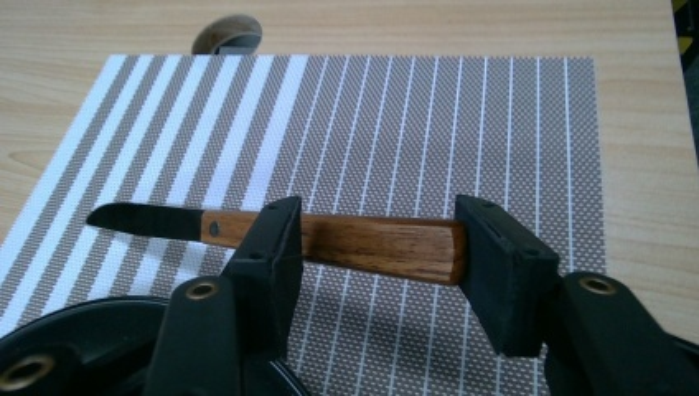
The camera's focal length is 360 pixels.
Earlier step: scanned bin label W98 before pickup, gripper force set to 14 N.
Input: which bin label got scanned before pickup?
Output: The bin label scanned was W98.
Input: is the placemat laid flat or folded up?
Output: The placemat is laid flat on the table.
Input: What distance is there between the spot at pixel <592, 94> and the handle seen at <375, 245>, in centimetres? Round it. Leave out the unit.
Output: 15
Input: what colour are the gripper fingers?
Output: The gripper fingers are black.
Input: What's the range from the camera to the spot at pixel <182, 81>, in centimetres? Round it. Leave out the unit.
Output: 23
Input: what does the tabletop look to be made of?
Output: Light wood or wood-look laminate
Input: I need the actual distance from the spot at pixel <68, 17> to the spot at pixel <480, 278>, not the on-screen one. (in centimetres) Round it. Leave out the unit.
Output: 36
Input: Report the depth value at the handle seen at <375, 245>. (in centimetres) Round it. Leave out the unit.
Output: 10
